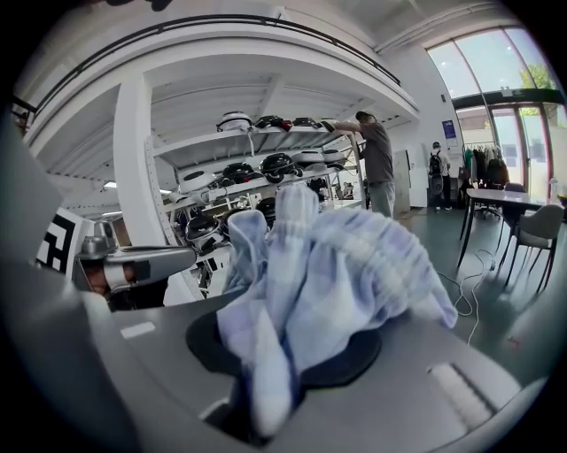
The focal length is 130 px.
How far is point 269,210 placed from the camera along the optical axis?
3.894 feet

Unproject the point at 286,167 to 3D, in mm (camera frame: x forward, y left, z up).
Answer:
(1070, -8, 476)

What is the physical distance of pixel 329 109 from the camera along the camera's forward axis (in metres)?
2.178

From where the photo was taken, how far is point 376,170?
103.5 cm

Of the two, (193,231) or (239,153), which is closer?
(193,231)

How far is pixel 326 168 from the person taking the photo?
1093 mm

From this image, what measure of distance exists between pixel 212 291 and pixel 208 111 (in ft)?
7.806

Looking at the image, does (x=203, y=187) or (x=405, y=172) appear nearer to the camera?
(x=203, y=187)

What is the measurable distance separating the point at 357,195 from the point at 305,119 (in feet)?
13.286

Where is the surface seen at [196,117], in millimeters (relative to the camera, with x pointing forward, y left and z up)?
(1455, 1334, 1604)

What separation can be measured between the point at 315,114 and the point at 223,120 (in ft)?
7.784

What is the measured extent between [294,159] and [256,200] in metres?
4.879

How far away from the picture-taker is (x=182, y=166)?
1.135m

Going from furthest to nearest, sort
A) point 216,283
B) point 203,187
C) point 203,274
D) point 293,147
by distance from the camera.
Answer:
point 293,147 → point 203,274 → point 216,283 → point 203,187

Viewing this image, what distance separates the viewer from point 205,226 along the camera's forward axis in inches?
37.32

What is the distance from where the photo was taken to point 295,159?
1.226m

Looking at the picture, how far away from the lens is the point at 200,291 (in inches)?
36.28

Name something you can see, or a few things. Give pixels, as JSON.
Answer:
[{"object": "cloth", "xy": [327, 264]}]
